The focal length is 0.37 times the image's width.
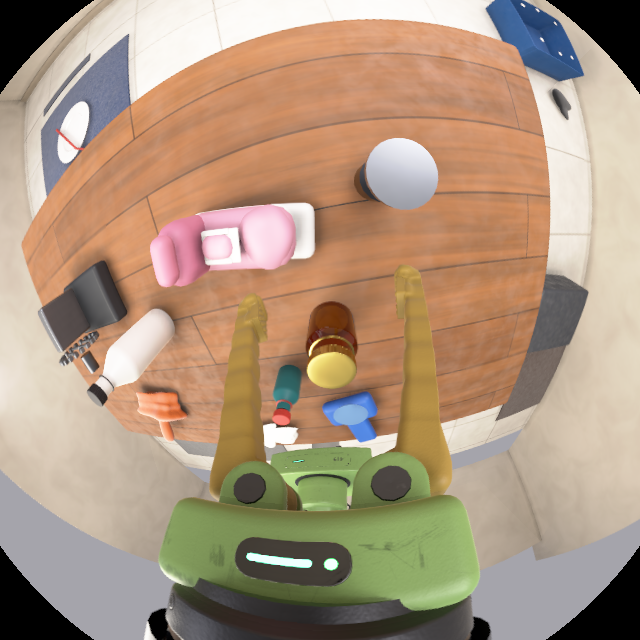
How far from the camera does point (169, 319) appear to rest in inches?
18.30

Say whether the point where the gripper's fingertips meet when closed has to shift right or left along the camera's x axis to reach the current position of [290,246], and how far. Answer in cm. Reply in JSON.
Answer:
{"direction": "left", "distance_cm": 4.6}

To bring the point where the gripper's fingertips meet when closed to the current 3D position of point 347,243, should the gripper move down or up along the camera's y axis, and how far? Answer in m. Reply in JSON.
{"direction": "up", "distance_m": 0.110}

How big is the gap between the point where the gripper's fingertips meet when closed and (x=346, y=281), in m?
0.257

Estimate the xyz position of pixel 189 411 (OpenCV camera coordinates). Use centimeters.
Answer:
(-42.9, 30.1, 65.5)

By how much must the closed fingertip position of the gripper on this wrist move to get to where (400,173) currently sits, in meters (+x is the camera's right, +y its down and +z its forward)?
(0.073, -0.123, 0.019)

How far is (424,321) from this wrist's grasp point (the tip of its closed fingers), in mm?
86

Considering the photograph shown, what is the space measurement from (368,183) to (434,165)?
0.074 meters

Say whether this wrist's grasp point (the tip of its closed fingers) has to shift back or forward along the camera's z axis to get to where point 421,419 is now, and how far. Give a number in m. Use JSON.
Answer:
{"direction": "back", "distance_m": 0.114}

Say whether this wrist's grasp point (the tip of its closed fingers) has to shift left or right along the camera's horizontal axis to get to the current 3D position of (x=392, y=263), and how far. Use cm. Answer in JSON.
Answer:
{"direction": "right", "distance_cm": 12.3}

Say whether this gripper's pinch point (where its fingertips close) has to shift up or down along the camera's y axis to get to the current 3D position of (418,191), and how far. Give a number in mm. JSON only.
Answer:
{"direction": "up", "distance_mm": 109}

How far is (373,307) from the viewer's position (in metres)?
0.445

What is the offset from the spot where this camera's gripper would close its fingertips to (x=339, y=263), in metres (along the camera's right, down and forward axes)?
(0.028, -0.079, 0.233)

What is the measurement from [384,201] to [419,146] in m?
0.072

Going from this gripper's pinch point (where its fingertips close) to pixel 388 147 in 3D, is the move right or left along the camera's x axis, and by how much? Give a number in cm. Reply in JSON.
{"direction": "right", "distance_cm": 6.0}

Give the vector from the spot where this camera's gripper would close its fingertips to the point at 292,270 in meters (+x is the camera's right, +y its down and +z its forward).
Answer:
(-0.055, -0.069, 0.242)

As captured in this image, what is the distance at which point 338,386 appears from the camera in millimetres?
348

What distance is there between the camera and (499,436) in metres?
2.112

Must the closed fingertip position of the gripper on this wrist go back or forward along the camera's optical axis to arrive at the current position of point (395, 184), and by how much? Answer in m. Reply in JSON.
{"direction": "forward", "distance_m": 0.025}

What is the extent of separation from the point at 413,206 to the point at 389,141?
0.071m
